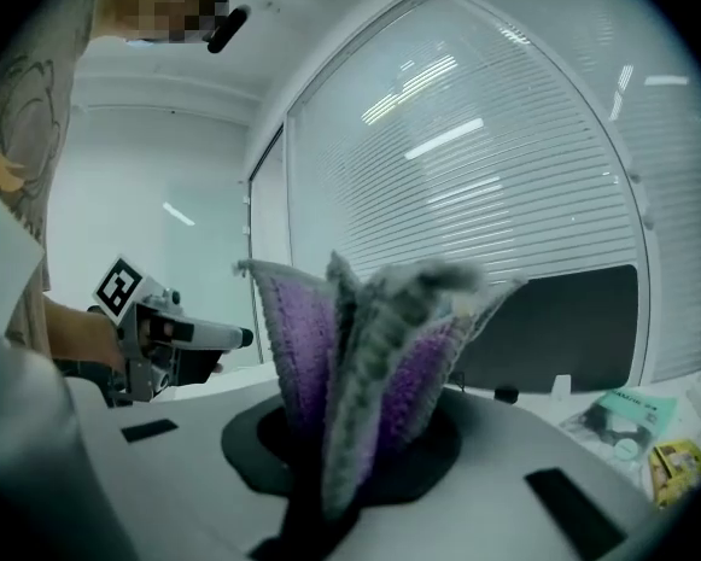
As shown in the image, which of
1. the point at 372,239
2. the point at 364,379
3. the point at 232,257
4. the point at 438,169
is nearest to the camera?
the point at 364,379

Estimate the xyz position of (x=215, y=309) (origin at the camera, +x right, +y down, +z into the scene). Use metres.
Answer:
(-1.242, 0.269, 1.431)

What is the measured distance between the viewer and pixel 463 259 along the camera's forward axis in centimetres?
41.3

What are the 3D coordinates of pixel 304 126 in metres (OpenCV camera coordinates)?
(-0.275, -0.960, 0.911)

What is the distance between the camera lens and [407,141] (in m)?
0.489

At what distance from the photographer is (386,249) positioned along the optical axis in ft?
1.879

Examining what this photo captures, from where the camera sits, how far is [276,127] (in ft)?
3.747

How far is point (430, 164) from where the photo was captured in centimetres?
44.9

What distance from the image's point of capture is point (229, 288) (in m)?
1.523

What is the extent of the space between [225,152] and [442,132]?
91.66 inches

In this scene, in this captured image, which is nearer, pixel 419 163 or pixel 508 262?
pixel 508 262

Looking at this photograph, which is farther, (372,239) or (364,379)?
(372,239)

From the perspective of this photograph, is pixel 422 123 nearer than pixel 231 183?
Yes

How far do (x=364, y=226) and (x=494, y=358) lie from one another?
21.34 inches

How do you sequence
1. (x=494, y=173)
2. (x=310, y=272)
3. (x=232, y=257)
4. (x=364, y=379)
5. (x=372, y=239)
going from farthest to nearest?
(x=232, y=257) > (x=310, y=272) > (x=372, y=239) > (x=494, y=173) > (x=364, y=379)

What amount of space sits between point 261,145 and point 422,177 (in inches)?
64.88

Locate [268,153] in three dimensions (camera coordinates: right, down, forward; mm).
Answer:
(-749, -1178, 1397)

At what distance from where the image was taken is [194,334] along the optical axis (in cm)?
14.2

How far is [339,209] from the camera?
715 millimetres

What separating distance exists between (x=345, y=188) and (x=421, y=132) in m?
0.348

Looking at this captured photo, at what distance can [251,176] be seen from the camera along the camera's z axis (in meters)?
1.672

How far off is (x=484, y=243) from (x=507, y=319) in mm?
180

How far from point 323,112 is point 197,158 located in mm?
1705
